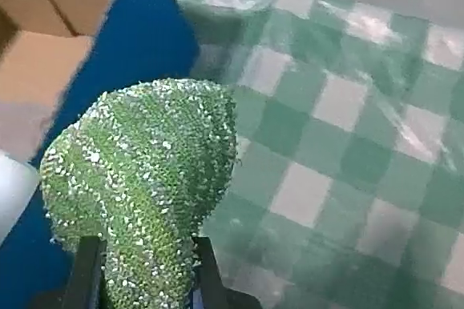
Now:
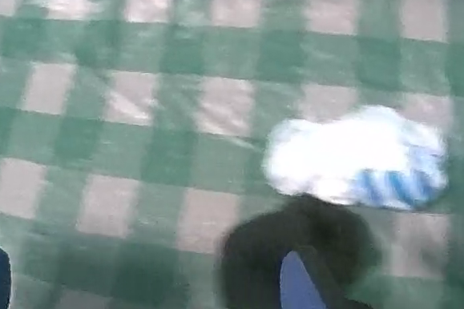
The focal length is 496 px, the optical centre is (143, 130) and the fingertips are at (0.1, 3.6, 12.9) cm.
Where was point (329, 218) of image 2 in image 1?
out of view
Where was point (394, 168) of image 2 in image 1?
out of view
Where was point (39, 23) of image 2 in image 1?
[335, 35]
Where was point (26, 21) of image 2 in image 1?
[321, 28]
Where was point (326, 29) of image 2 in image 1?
out of view
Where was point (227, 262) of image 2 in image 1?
out of view
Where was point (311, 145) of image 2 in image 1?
out of view
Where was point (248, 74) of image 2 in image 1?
out of view
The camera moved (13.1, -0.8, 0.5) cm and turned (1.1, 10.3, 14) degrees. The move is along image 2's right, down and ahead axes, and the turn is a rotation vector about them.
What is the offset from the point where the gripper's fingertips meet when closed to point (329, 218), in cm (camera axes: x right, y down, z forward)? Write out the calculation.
Same point in image 1: out of view, so can't triangulate
Depth ≈ 23.6 cm
Right of the camera ≈ 9.4 cm
Down from the camera ≈ 4.5 cm
From the fingertips = (right, down, depth) − fingertips = (9.4, 4.5, 23.6) − (0.1, 3.6, 12.9) = (9.3, 0.9, 10.7) cm
Is that point where the fingertips would close? no
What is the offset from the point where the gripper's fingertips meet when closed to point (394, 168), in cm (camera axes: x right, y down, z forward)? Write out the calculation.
Same point in image 1: out of view, so can't triangulate
Depth ≈ 20.7 cm
Right of the camera ≈ 11.6 cm
Down from the camera ≈ 1.8 cm
From the fingertips = (right, down, depth) − fingertips = (11.6, 1.8, 20.7) − (0.1, 3.6, 12.9) = (11.5, -1.8, 7.8) cm
Is that point where the fingertips would close? no
